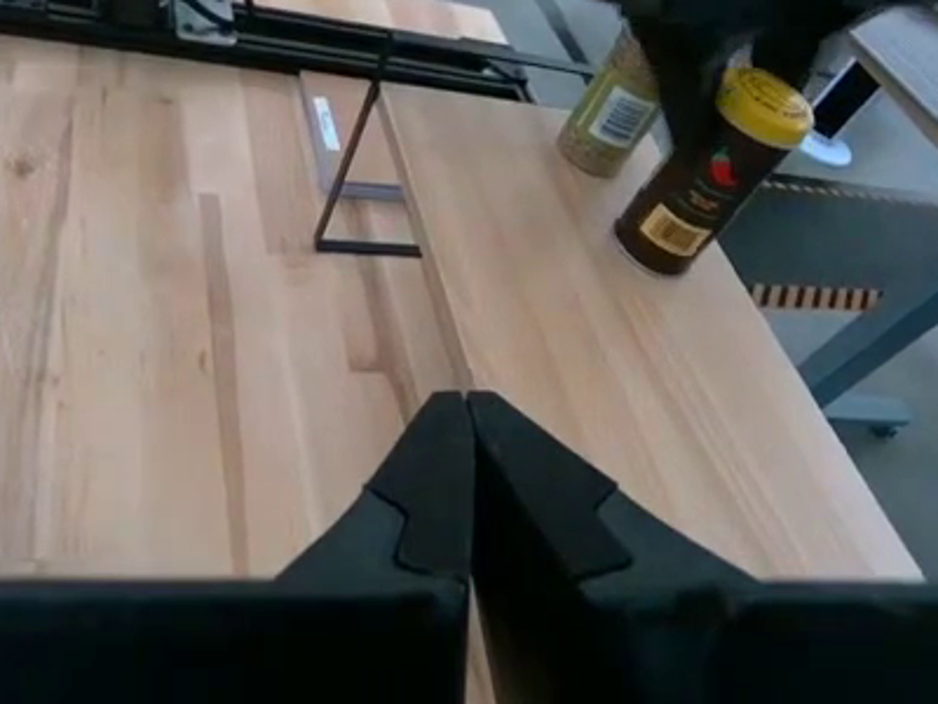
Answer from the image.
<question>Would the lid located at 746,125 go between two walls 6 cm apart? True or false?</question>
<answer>True</answer>
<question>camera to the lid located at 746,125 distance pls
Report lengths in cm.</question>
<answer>Approximately 35.9 cm.</answer>
